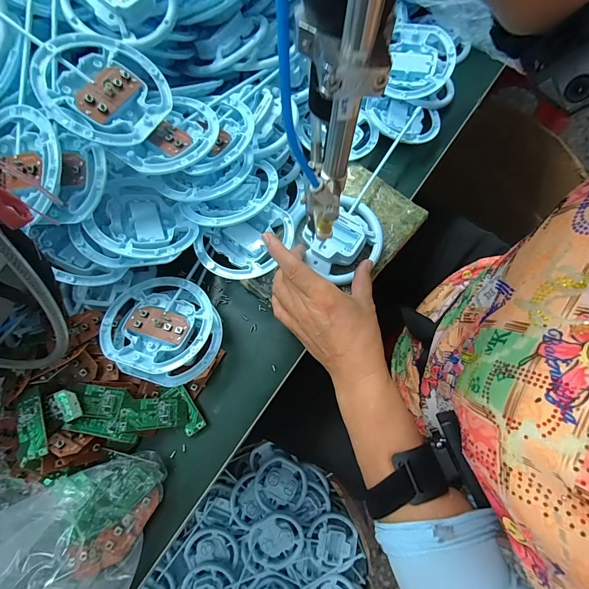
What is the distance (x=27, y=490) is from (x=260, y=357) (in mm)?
255

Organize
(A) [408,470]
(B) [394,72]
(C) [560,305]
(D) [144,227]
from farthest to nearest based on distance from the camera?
1. (B) [394,72]
2. (D) [144,227]
3. (A) [408,470]
4. (C) [560,305]

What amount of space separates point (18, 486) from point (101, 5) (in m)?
0.455

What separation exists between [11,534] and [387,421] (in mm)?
336

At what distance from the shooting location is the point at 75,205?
28.5 centimetres

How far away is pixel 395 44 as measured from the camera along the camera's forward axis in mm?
417

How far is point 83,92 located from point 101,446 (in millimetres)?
327

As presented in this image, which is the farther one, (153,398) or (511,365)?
(153,398)

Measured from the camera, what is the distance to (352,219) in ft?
1.137

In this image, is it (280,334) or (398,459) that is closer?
(398,459)

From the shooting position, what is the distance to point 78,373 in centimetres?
31.0

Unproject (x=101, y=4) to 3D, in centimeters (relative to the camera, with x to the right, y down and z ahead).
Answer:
(-17.2, -25.9, 28.6)

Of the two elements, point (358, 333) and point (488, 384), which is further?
point (358, 333)

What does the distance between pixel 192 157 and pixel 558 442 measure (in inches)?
12.67

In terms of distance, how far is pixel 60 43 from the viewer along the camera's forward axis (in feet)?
0.892

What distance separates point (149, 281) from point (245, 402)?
0.164 meters

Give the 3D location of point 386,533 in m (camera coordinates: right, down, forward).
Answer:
(0.070, 0.182, 0.244)

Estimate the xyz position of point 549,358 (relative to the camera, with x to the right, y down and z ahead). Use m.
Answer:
(0.133, 0.033, 0.168)

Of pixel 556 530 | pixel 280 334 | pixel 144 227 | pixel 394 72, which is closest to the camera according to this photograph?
pixel 556 530

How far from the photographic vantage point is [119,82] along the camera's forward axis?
11.29 inches

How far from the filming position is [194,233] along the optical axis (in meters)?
0.329

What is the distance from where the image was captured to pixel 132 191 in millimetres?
334

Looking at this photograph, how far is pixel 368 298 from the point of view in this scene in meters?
0.307
